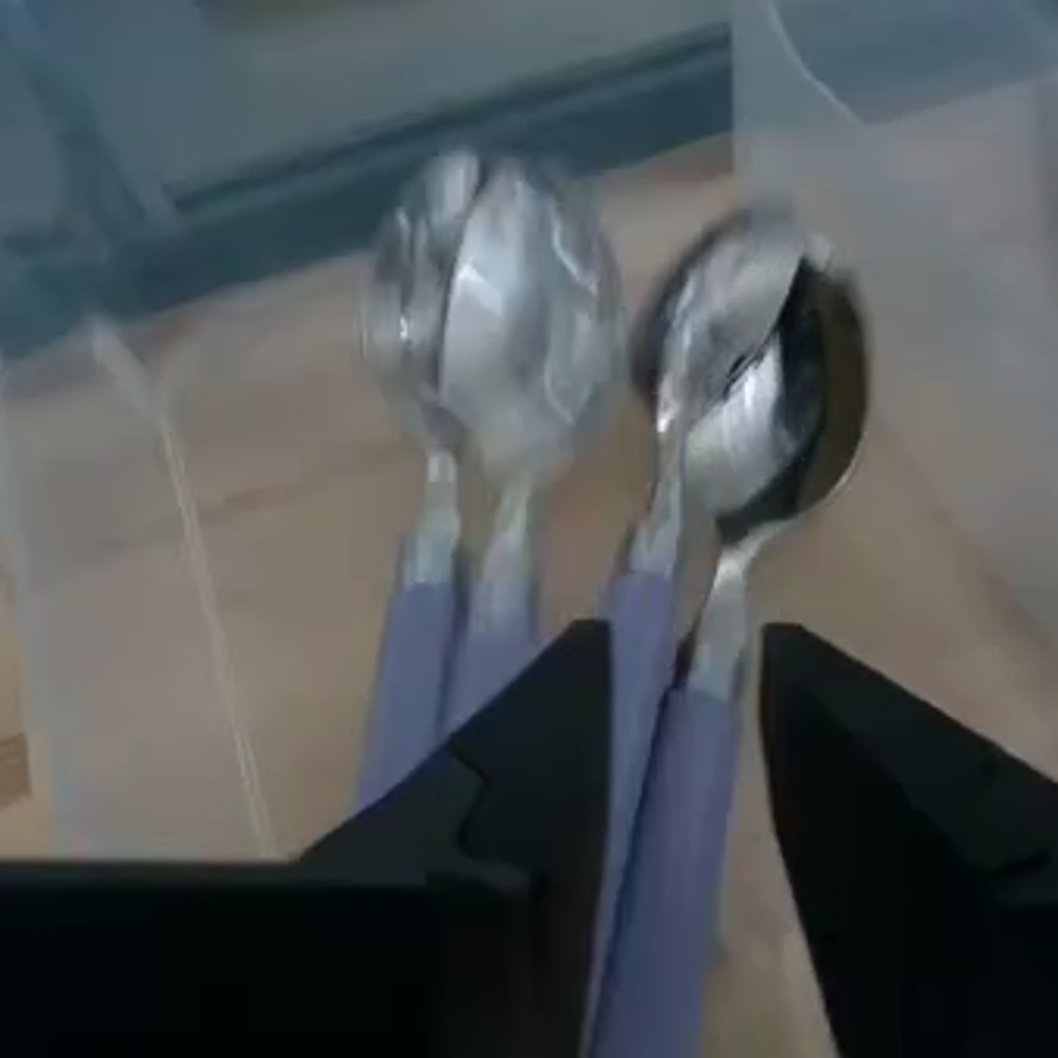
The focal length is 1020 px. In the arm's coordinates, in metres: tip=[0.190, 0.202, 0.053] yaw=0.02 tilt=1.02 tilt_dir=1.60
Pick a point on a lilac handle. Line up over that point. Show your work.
Lilac handle: pixel (652, 990)
Where the gripper would land: (684, 821)
Gap right in the picture ≈ -0.005 m
Gap up in the picture ≈ -0.021 m
Picture right, in the arm's axes = (cos(yaw), sin(yaw)) = (cos(0.02), sin(0.02)) = (1.000, 0.020)
Picture up, in the arm's axes = (-sin(yaw), cos(yaw)) = (-0.020, 1.000)
Move = gap right * picture right + gap up * picture up = -0.005 * (1.000, 0.020) + (-0.021) * (-0.020, 1.000) = (-0.005, -0.021) m
Target = tip + move = (0.190, 0.202) + (-0.005, -0.021) = (0.185, 0.181) m
Length of the move = sqrt((-0.005)^2 + (-0.021)^2) = 0.022 m
Already lined up (within 0.02 m)? 0.022 >= 0.02, so no
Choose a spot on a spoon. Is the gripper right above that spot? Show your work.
Spoon: pixel (771, 446)
Where the gripper would land: (684, 821)
Gap right in the picture ≈ 0.015 m
Gap up in the picture ≈ 0.055 m
Picture right, in the arm's axes = (cos(yaw), sin(yaw)) = (cos(0.02), sin(0.02)) = (1.000, 0.020)
Picture up, in the arm's axes = (-sin(yaw), cos(yaw)) = (-0.020, 1.000)
Move = gap right * picture right + gap up * picture up = 0.015 * (1.000, 0.020) + 0.055 * (-0.020, 1.000) = (0.014, 0.055) m
Target = tip + move = (0.190, 0.202) + (0.014, 0.055) = (0.204, 0.257) m
Length of the move = sqrt(0.014^2 + 0.055^2) = 0.057 m
Lined up (within 0.02 m)? 0.057 >= 0.02, so no
